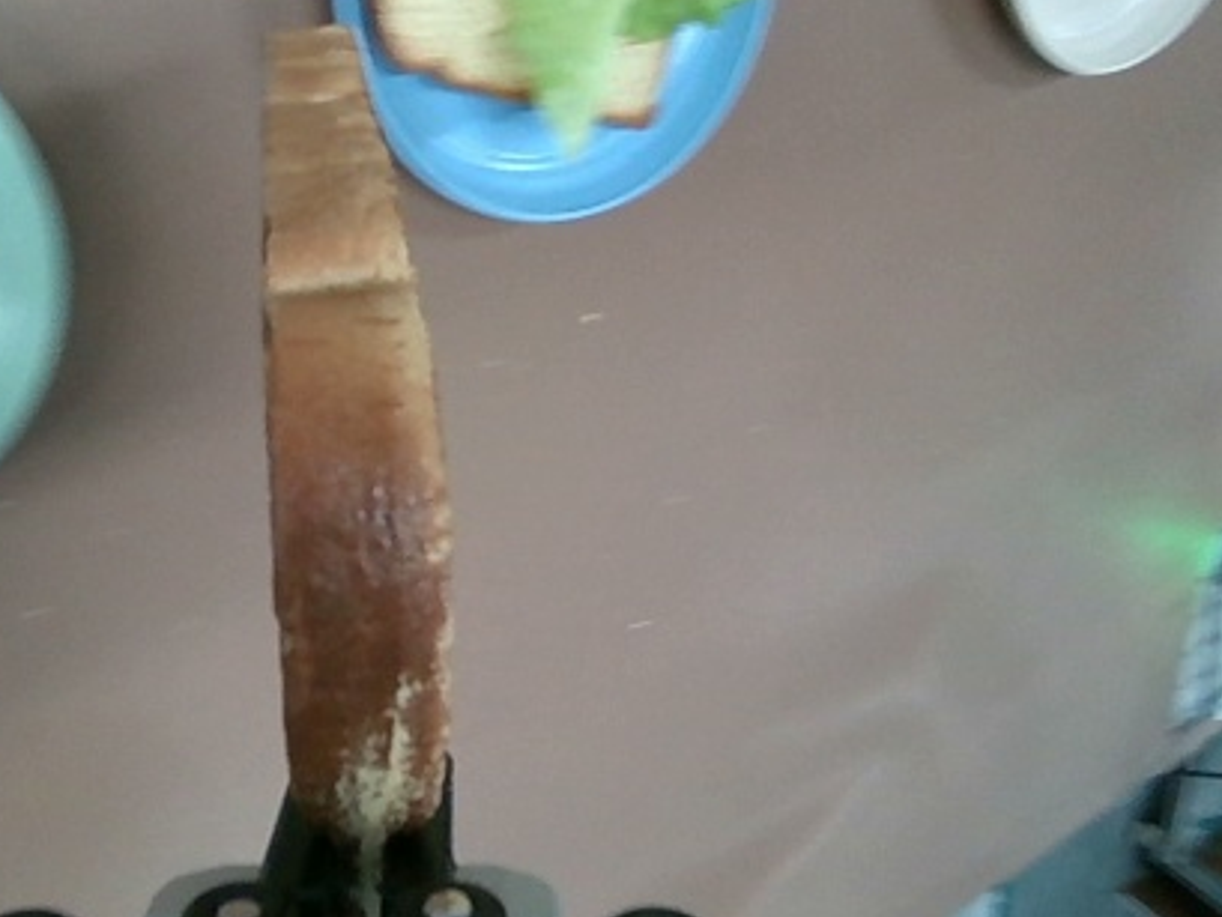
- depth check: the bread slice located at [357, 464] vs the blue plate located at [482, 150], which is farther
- The blue plate is farther.
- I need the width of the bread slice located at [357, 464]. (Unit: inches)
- Around 0.7in across.
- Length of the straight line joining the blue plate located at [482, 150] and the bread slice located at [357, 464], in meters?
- I'd say 0.370m.
